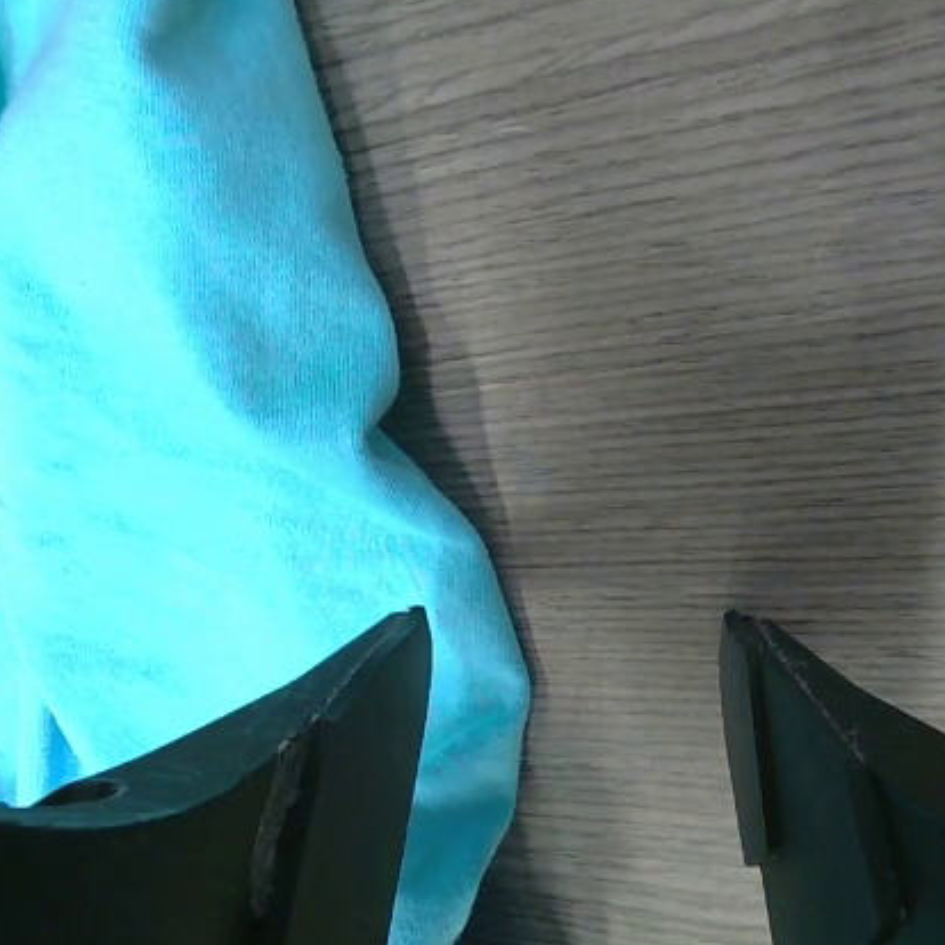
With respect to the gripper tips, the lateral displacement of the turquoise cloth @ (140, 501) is 85 mm to the left.
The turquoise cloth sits 171 mm from the camera.
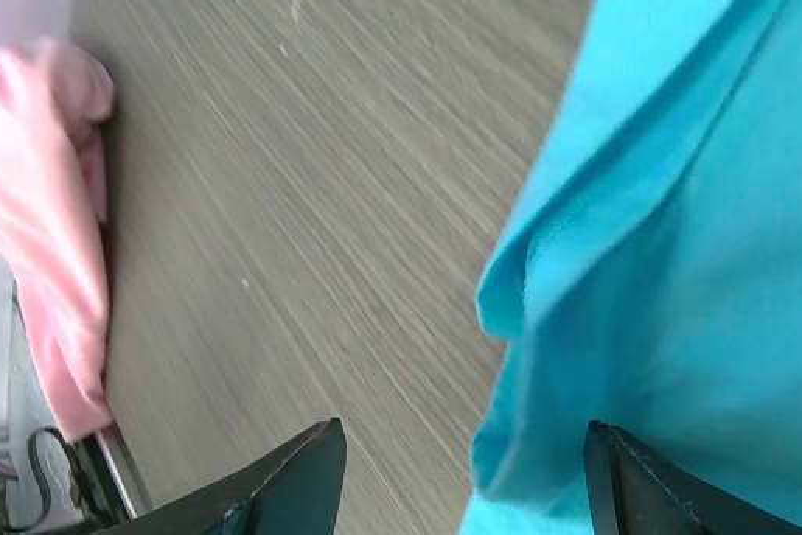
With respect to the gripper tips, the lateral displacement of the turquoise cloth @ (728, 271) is 58 mm to the right.
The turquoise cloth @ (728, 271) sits 133 mm from the camera.
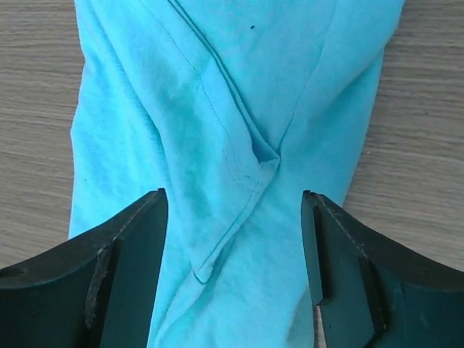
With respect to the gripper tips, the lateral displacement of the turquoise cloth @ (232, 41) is 2 mm to the left.
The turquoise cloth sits 204 mm from the camera.
